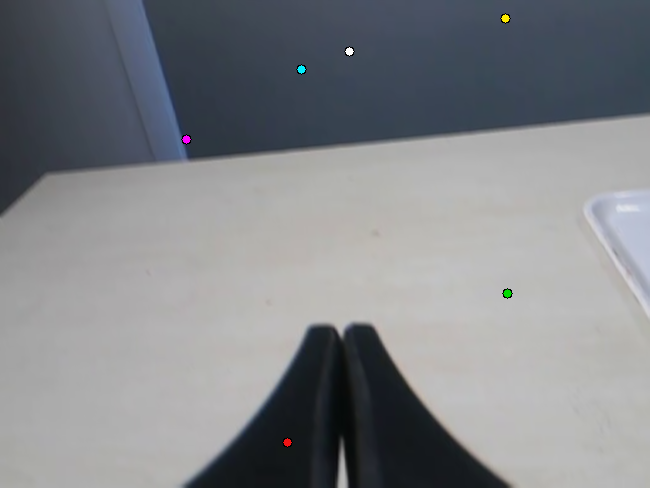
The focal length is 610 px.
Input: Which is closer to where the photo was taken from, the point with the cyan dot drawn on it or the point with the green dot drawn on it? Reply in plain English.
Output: The point with the green dot drawn on it is the nearer one.
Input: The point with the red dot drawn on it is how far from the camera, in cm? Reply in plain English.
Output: I'd say 7.8 cm.
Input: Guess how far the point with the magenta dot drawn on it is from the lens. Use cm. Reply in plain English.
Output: Estimated at 95.7 cm.
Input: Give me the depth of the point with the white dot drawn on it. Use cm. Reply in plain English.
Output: The point with the white dot drawn on it sits about 84.4 cm away.
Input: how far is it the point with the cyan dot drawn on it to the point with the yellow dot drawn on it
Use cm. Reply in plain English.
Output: My estimate is 28.6 cm.
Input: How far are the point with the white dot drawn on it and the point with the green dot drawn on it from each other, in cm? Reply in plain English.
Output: Straight line: 51.6 cm.
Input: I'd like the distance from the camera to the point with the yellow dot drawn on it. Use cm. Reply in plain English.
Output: I'd say 79.3 cm.
